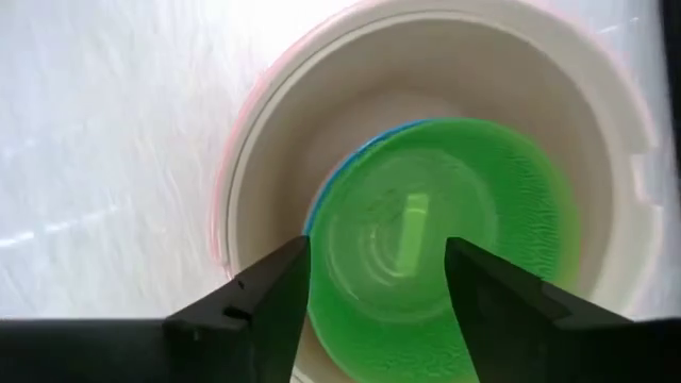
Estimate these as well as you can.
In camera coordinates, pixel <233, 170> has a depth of 12.5 centimeters.
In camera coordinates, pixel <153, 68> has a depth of 20.4 centimeters.
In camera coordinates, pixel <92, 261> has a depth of 20.8 centimeters.
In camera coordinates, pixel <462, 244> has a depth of 9.6 centimeters.
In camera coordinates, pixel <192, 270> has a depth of 21.5 centimeters.
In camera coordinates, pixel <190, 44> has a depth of 20.5 centimeters.
